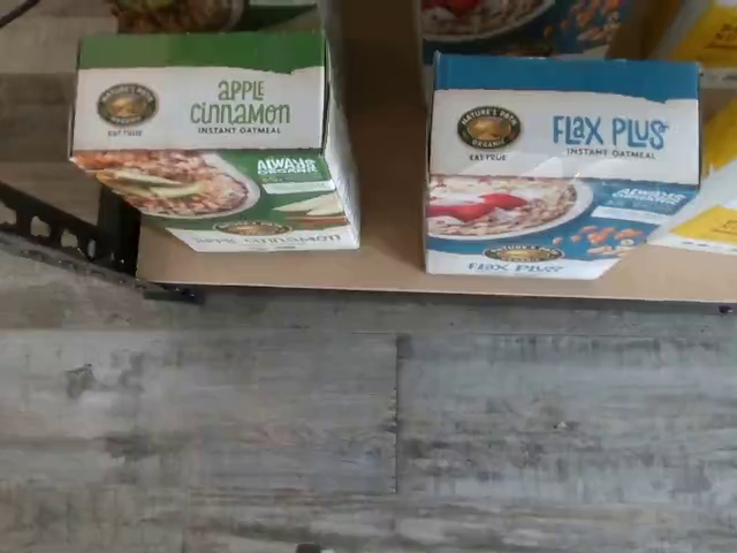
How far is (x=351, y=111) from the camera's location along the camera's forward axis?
546mm

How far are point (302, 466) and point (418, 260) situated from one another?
206 millimetres

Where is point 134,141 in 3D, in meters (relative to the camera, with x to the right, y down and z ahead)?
(-0.118, -0.071, 0.336)

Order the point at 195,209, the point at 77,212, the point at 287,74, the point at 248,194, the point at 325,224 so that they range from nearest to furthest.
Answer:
1. the point at 287,74
2. the point at 248,194
3. the point at 195,209
4. the point at 325,224
5. the point at 77,212

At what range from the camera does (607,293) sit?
20.33 inches

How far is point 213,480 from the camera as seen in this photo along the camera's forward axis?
0.594 m

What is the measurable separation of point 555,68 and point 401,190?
0.215m

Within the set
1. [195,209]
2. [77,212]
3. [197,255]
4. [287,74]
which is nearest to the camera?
[287,74]

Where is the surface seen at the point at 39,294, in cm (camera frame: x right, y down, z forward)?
(-30.4, 0.5, 62.8)

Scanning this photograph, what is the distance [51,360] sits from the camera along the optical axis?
619mm

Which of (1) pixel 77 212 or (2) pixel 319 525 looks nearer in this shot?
(2) pixel 319 525

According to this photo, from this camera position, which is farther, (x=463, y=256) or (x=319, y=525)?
(x=319, y=525)

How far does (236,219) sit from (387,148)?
15.9 cm

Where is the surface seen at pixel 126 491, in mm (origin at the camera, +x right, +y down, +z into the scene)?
(-216, 173, 599)

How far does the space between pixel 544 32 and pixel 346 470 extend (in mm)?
370

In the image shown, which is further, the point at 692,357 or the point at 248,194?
the point at 692,357

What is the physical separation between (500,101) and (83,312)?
44.9cm

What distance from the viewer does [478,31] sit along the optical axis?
42.7 cm

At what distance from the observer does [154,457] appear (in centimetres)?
60.0

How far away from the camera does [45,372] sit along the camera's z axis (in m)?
0.618

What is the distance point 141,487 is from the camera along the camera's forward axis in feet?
1.961

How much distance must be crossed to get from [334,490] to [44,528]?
9.98 inches

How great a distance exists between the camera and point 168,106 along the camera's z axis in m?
0.338
